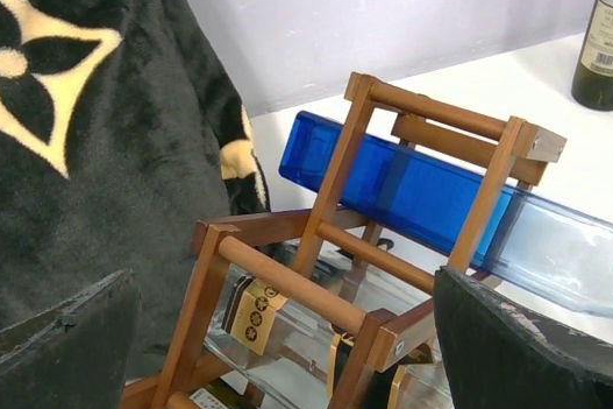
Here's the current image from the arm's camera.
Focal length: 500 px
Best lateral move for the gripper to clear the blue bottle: left.
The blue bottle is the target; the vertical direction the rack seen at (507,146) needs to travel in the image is down.
